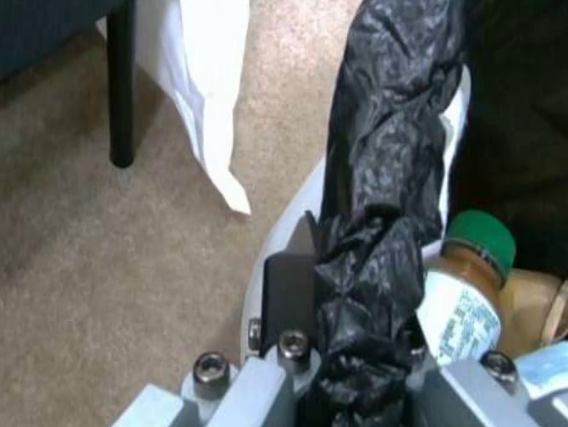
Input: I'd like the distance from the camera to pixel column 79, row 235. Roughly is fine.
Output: approximately 42 cm
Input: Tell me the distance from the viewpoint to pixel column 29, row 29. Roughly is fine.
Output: approximately 25 cm
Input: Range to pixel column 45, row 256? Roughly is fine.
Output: approximately 40 cm
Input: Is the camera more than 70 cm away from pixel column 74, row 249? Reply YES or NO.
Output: NO
